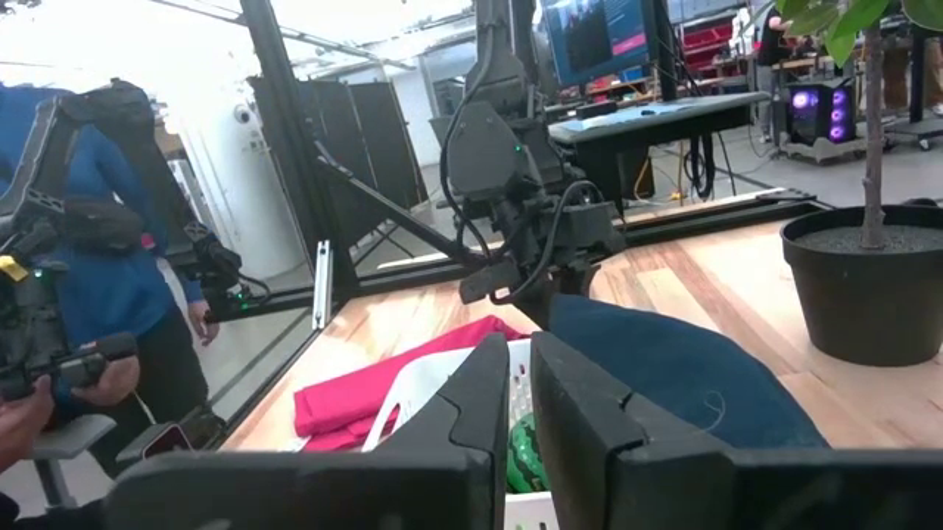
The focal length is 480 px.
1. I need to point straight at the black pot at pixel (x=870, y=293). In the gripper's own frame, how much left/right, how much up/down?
Right: 277 mm and down: 83 mm
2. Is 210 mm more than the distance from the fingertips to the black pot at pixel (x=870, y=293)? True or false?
False
